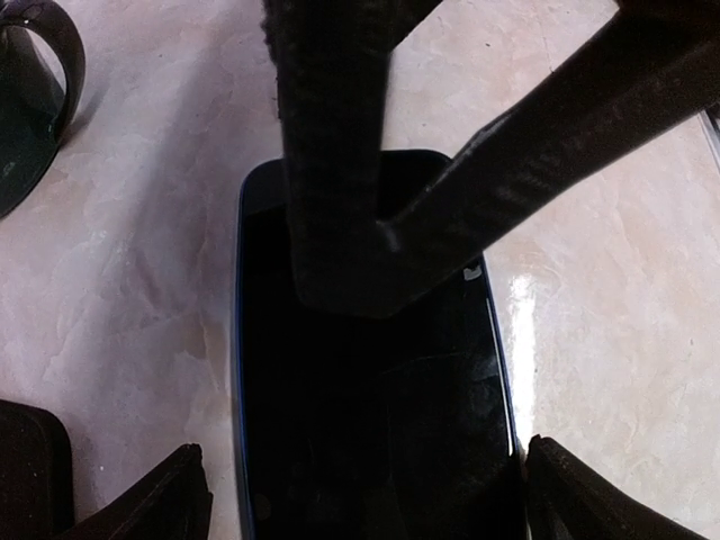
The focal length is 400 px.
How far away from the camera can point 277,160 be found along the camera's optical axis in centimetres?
12.2

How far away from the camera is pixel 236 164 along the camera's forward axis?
131mm

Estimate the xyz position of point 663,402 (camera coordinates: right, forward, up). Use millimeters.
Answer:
(102, 102, -44)

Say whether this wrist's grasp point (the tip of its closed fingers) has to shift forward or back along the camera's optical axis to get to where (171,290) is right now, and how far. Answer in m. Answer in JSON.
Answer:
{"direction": "forward", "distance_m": 0.021}

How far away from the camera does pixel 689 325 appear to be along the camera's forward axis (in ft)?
0.366

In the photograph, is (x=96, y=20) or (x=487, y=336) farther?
(x=96, y=20)

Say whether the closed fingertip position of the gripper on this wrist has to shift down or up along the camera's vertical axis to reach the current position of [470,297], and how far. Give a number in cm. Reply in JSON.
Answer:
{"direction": "up", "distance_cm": 4.3}

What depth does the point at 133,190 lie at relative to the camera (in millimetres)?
128

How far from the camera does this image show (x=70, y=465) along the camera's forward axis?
0.092 metres

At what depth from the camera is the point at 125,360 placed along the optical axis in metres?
0.107

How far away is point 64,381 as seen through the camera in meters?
0.103

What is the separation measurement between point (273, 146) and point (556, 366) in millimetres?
118

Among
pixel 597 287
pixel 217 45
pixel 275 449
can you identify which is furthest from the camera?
pixel 217 45

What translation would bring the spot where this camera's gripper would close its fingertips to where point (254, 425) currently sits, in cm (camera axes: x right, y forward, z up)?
(-2.9, 0.2, 1.0)

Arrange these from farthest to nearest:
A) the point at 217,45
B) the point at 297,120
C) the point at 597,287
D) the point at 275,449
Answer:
the point at 217,45, the point at 597,287, the point at 275,449, the point at 297,120

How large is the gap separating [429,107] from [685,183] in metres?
0.122

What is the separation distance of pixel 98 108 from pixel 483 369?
0.189 metres

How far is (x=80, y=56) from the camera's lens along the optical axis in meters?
0.099

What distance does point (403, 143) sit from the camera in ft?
0.441

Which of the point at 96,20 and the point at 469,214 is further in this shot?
the point at 96,20

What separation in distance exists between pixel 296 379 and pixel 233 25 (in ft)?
0.547

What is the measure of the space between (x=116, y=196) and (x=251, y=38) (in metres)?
0.094

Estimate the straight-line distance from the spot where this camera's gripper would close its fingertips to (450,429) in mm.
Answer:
24

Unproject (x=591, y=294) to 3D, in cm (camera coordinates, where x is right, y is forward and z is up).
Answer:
(7.5, 11.6, -0.8)

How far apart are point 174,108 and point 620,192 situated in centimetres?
18.1

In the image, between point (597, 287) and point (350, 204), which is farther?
point (597, 287)

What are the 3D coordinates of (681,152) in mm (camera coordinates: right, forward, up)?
(152, 140, 56)
